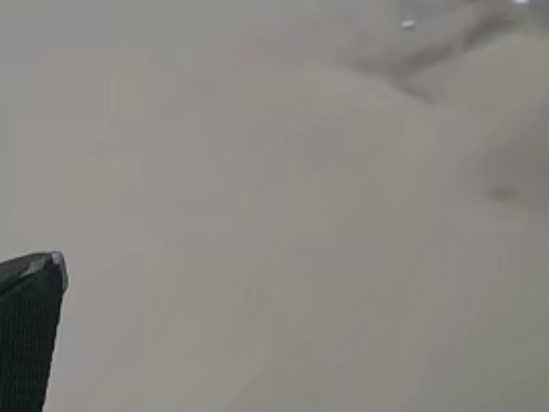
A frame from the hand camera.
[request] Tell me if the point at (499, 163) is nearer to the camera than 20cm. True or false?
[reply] False
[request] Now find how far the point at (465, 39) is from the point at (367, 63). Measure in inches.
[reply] Close to 2.0in.
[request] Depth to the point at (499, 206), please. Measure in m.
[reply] That's 0.272m.
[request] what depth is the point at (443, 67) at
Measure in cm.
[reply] Its depth is about 35.3cm.
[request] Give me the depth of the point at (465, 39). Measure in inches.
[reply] Its depth is about 14.7in.
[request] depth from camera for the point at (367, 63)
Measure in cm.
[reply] About 36.2cm from the camera.
